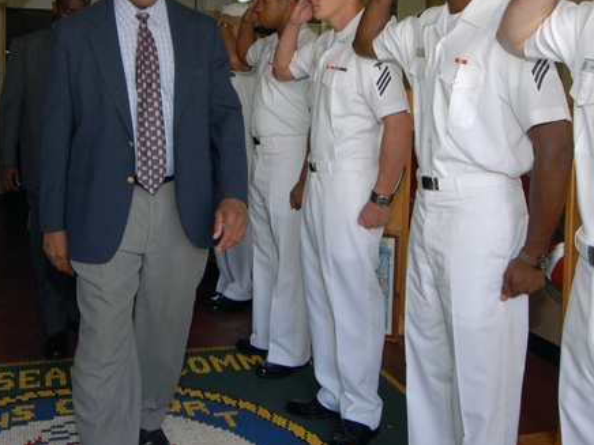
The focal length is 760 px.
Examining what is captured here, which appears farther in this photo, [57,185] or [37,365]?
[37,365]

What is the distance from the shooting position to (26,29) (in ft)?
35.3

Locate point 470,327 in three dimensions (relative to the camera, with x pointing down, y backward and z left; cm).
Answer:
(35, -281, -58)

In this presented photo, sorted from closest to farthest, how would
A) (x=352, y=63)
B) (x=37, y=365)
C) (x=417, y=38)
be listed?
(x=417, y=38) → (x=352, y=63) → (x=37, y=365)

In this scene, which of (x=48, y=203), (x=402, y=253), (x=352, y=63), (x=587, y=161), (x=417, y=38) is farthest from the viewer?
(x=402, y=253)

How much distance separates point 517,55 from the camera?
2620 mm

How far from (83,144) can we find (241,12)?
4.39 m

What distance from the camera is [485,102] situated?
275 cm

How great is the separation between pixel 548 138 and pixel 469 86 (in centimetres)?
32

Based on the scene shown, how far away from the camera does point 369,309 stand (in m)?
3.87

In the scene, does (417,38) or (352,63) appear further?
(352,63)

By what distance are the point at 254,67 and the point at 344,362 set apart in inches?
112

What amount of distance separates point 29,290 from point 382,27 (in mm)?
3978

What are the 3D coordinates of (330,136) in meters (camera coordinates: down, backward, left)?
(-0.43, -3.81, -0.16)

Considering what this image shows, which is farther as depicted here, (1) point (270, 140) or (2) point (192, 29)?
(1) point (270, 140)

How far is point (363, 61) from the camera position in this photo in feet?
12.2

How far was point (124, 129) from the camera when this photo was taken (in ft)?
8.72

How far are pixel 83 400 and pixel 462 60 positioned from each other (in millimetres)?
1793

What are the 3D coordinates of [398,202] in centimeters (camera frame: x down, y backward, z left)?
(-14, -508, -63)

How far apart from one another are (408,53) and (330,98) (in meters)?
0.68

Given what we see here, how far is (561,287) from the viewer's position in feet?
13.9

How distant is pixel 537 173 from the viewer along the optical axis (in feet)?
8.86

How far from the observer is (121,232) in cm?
264
